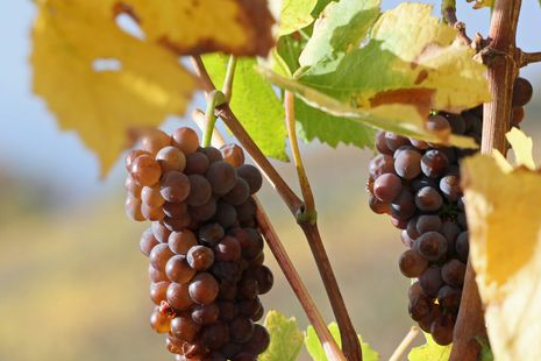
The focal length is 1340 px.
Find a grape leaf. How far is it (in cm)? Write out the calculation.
Pixel: (385, 66)
Endpoints: (269, 71), (488, 92)
Size in the image = √((488 − 269)² + (92 − 71)²) = 220 px
Actual size ≈ 10.1 cm
Distance from the camera = focal length × actual size ÷ size in the image = 1340 × 10.1 ÷ 220 = 61.5 cm
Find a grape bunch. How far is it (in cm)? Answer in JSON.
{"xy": [203, 264], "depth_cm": 68.6}
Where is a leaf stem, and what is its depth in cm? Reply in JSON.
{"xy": [325, 338], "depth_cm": 65.0}
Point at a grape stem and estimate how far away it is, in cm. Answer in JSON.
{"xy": [306, 228], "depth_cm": 69.5}
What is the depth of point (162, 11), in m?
0.486
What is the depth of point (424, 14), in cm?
61.6
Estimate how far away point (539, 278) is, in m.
0.485
